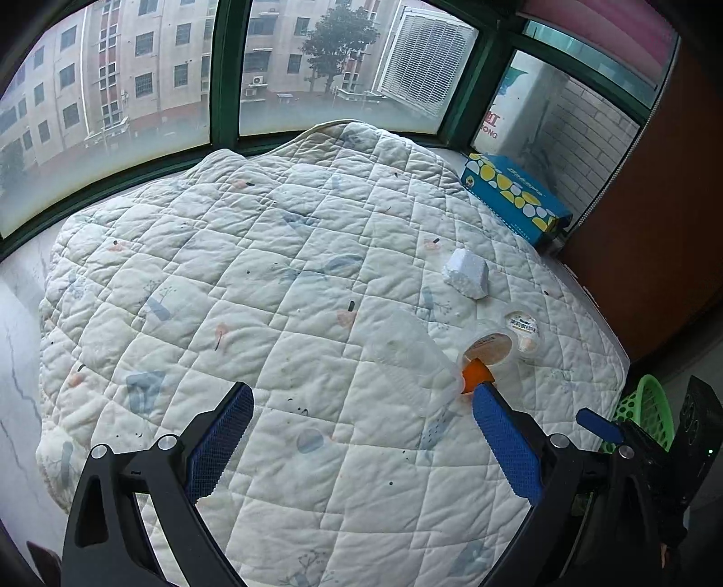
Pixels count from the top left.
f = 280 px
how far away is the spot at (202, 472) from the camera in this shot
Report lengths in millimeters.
The depth is 62 mm.

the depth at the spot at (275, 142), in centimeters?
47.1 cm.

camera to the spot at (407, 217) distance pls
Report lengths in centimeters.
Estimated at 41.1 cm.

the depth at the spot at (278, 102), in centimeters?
That's 42.0 cm.

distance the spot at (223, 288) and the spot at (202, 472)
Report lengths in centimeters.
About 23.7 cm.

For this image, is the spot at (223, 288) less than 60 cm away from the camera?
yep

